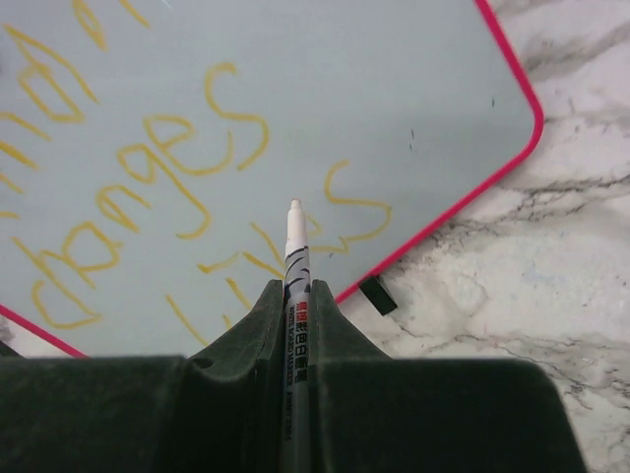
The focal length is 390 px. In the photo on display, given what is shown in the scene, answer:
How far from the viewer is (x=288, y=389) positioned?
0.102 meters

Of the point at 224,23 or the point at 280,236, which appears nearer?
the point at 224,23

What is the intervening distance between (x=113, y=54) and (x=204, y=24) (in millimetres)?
55

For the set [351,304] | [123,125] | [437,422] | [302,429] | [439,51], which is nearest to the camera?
[437,422]

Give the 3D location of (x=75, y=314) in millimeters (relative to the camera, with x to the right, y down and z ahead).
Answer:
(-173, 54, 273)

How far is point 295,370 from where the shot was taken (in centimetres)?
10.6

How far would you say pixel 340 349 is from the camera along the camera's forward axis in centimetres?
8.4

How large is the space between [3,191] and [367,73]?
23.9cm

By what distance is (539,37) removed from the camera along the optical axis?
0.898ft

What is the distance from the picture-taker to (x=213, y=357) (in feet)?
0.266

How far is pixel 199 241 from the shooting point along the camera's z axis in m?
0.257

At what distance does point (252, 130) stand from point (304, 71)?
44mm

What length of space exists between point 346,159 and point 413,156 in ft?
0.137

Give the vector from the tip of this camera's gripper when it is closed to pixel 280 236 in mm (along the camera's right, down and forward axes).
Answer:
(-19, -21, 108)

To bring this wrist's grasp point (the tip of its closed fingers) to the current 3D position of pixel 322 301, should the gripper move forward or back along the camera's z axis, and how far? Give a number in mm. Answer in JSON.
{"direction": "back", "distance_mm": 29}

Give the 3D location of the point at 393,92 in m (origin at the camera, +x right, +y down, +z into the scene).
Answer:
(0.042, -0.081, 0.214)

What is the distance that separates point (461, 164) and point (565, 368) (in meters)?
0.138

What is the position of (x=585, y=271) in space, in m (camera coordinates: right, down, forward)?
(0.164, 0.020, 0.234)

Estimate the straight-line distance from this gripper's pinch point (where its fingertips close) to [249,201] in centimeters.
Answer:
11.3

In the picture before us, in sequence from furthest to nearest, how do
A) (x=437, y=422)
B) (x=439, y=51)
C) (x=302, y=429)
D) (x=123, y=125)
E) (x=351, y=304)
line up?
(x=351, y=304) > (x=123, y=125) > (x=439, y=51) > (x=302, y=429) > (x=437, y=422)

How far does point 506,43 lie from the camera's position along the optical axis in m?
0.211

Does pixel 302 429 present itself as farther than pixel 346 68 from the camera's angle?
No

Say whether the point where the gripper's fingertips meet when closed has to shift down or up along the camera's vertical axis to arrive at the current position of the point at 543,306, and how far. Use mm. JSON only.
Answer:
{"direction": "down", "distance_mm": 23}

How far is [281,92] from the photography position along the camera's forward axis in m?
0.215

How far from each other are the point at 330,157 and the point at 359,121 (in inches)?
1.07

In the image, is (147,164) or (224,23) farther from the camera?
(147,164)

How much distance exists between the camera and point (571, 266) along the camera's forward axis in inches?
9.36
